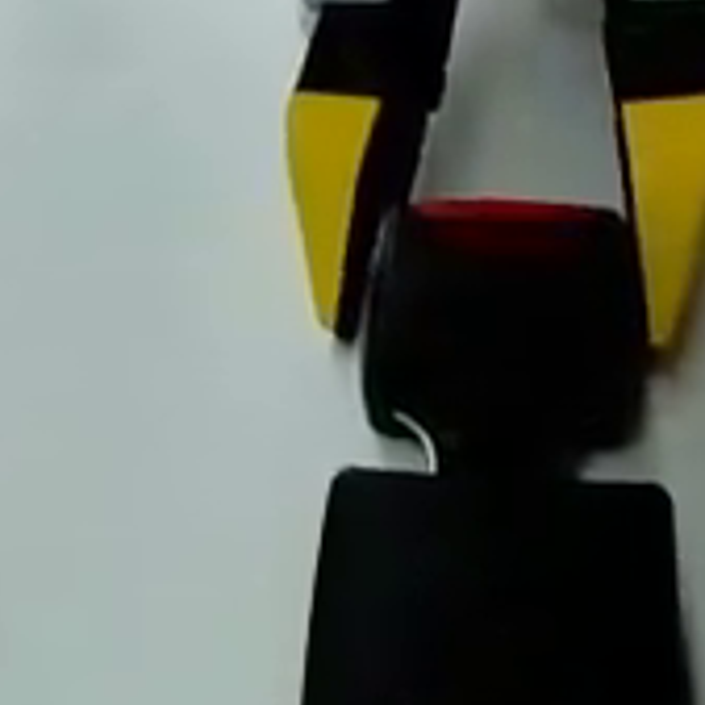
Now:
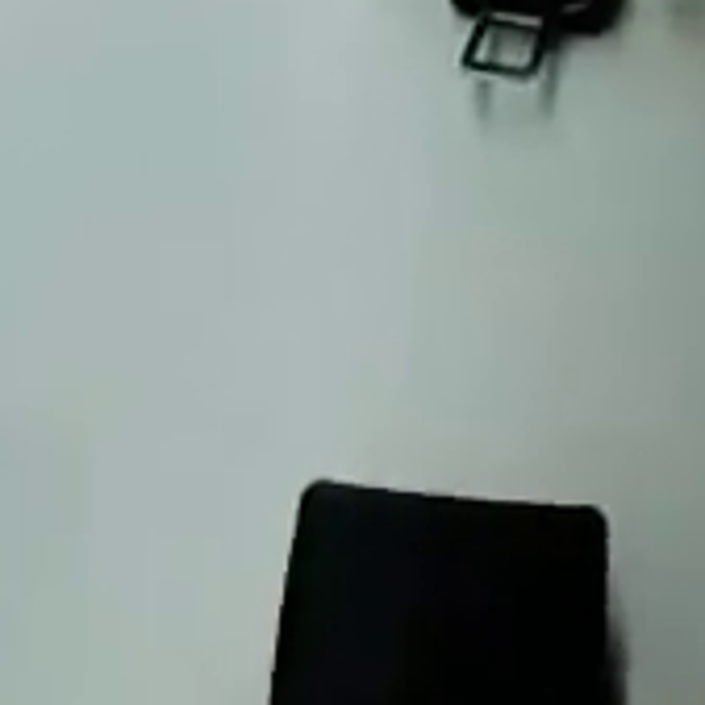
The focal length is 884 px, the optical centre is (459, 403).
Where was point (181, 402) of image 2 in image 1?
[162, 433]
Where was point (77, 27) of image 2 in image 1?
[31, 80]
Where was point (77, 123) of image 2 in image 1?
[36, 170]
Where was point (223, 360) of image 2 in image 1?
[203, 388]
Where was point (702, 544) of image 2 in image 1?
out of view
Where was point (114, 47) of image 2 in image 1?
[70, 97]
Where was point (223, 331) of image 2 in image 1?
[201, 359]
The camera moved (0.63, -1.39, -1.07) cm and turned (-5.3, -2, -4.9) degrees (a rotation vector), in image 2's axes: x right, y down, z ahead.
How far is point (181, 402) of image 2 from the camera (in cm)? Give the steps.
In image 1: (162, 433)
Lens distortion: too large to triangulate
Depth ≈ 17.9 cm
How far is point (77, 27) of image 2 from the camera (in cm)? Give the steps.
In image 1: (31, 80)
Lens distortion: too large to triangulate
Depth ≈ 25.1 cm
